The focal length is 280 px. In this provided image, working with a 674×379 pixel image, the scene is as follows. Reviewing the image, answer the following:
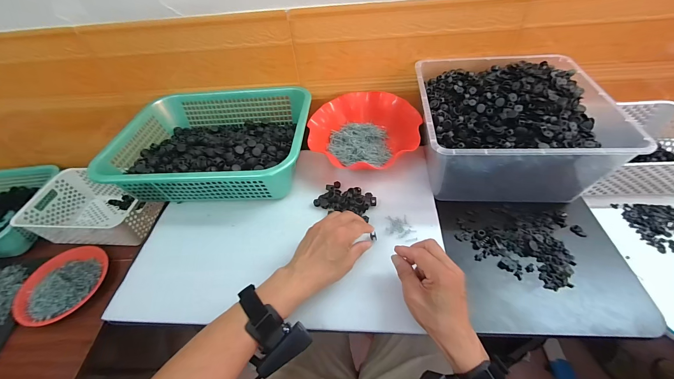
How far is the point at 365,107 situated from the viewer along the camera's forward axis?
652 mm

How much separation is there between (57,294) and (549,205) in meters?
1.05

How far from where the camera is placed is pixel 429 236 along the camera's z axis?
47.1cm

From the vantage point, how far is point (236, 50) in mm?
619

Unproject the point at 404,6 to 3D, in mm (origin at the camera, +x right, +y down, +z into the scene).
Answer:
(129, -350, 544)

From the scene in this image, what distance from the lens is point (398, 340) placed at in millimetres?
548

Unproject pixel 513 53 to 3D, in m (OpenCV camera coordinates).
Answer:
(0.370, -0.285, 0.596)

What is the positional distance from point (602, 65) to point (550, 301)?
803 millimetres

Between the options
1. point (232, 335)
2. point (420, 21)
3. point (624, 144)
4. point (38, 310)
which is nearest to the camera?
point (232, 335)

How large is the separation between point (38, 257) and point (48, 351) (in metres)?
0.29

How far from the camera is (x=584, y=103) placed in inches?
19.99

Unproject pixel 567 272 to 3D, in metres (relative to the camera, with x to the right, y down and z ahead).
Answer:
(0.339, 0.122, 0.417)

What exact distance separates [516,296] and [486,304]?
0.149 ft

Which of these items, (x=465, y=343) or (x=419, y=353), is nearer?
(x=465, y=343)

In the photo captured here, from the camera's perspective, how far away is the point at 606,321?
377 millimetres

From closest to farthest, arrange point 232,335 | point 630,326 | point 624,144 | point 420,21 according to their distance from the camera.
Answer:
1. point 232,335
2. point 630,326
3. point 624,144
4. point 420,21

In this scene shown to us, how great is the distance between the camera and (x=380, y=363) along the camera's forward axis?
0.53 meters

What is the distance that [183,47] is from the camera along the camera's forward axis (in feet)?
2.05

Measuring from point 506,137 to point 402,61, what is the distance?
27.0 centimetres

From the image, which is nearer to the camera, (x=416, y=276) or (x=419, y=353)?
(x=416, y=276)

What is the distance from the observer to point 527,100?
0.51m

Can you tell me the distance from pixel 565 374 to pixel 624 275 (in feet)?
2.68
